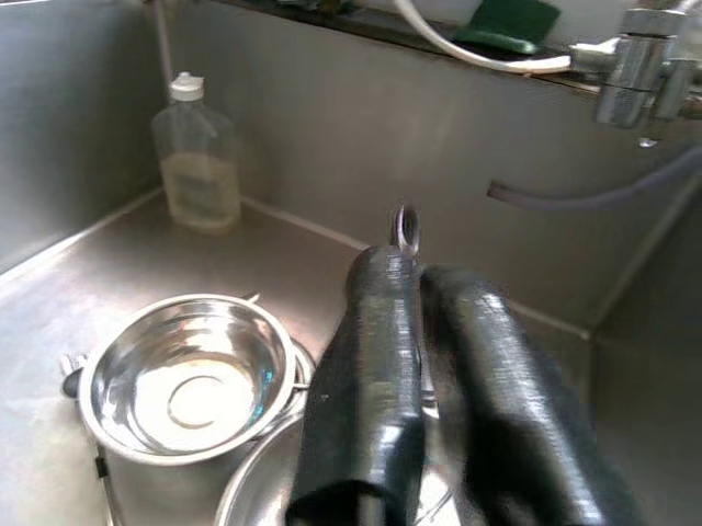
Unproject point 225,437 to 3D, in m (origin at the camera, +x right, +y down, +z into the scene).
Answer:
(-0.092, 0.126, 0.311)

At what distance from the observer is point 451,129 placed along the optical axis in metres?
0.387

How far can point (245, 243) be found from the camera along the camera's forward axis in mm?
490

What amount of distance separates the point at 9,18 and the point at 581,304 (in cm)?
53.7

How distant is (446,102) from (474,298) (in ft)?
1.116

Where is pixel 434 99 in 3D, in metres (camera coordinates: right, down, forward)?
(0.069, -0.139, 0.380)

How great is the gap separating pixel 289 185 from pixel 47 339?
0.899ft

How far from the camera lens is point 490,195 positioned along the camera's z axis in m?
0.399

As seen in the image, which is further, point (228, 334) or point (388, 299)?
point (228, 334)

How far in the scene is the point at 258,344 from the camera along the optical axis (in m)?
0.343

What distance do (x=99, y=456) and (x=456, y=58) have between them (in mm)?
396

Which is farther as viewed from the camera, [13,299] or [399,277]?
[13,299]

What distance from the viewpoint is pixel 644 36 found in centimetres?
20.1

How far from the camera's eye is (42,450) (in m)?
0.301

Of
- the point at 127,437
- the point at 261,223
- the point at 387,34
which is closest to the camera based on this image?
the point at 127,437

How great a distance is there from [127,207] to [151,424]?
283 mm

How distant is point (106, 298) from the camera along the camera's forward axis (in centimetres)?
40.9

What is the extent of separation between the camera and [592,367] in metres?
0.373

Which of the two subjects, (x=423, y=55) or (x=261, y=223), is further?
(x=261, y=223)

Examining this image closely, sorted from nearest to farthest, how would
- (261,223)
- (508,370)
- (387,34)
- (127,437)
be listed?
(508,370) → (127,437) → (387,34) → (261,223)

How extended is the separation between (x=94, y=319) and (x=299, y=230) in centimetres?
22.8

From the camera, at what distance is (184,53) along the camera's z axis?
46.1 centimetres

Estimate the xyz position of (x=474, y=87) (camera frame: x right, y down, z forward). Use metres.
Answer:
(0.098, -0.143, 0.361)
